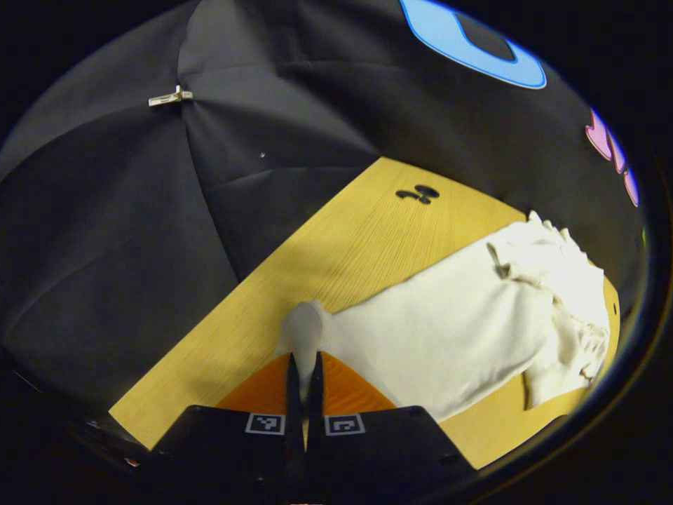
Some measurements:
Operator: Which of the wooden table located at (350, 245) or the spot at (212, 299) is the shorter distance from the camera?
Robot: the wooden table located at (350, 245)
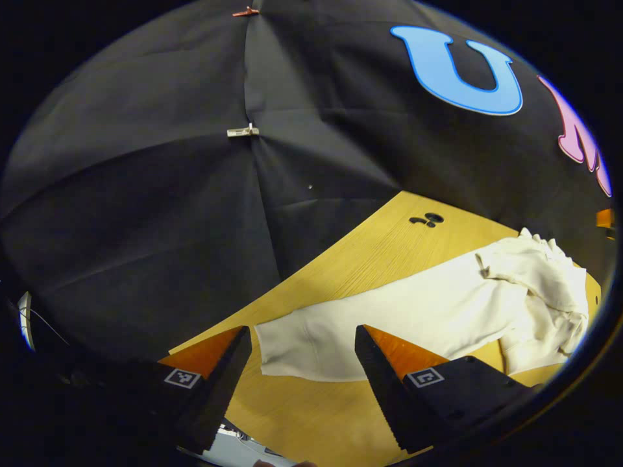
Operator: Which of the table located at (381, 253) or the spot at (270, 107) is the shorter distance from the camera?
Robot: the table located at (381, 253)
